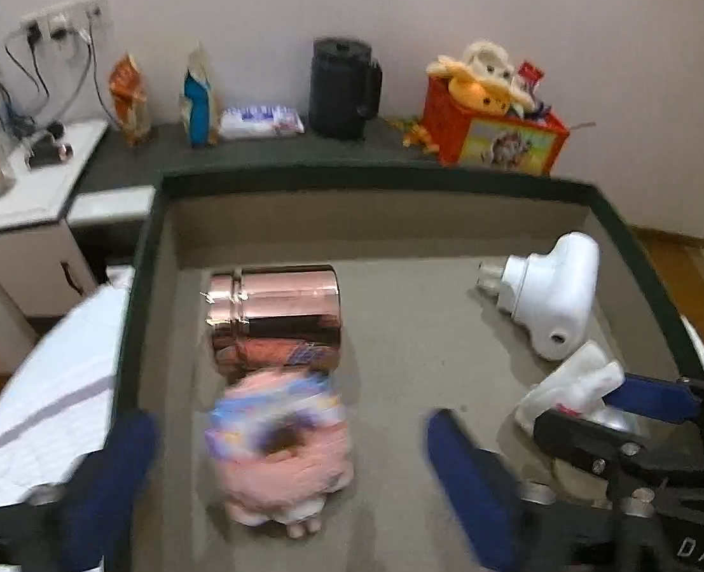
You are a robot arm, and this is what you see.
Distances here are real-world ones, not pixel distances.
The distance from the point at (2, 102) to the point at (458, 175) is 113.2 cm.
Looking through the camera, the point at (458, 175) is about 21.4 cm away.
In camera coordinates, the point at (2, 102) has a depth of 63.6 cm.
